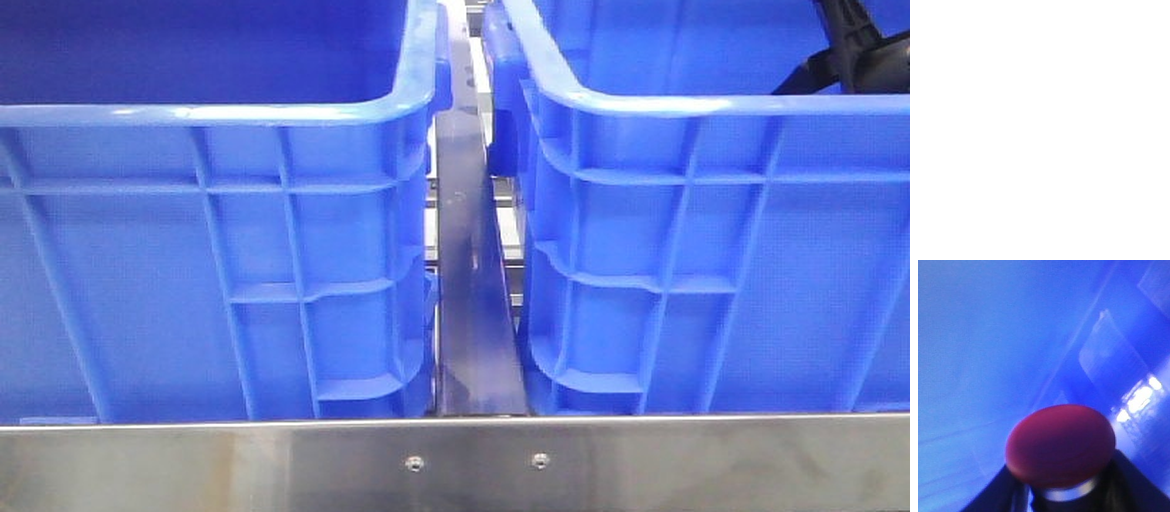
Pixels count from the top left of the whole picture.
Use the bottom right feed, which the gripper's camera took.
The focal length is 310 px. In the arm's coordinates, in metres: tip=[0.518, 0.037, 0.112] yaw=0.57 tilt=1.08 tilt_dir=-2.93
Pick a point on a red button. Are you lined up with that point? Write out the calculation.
Red button: pixel (1061, 444)
Spot straight below the gripper: (1151, 459)
Offset right in the picture ≈ 0.021 m, after correcting for the viewing angle (in raw pixels, the point is left of the landing spot)
Offset up in the picture ≈ 0.018 m
Picture right, in the arm's axes = (cos(yaw), sin(yaw)) = (cos(0.57), sin(0.57)) = (0.842, 0.540)
Picture up, in the arm's axes = (-sin(yaw), cos(yaw)) = (-0.540, 0.842)
Move = offset right * picture right + offset up * picture up = 0.021 * (0.842, 0.540) + 0.018 * (-0.540, 0.842) = (0.008, 0.026) m
Goal = tip + move = (0.518, 0.037) + (0.008, 0.026) = (0.526, 0.063) m
Length of the move = sqrt(0.008^2 + 0.026^2) = 0.027 m
Lined up (within 0.02 m)? 0.027 >= 0.02, so no
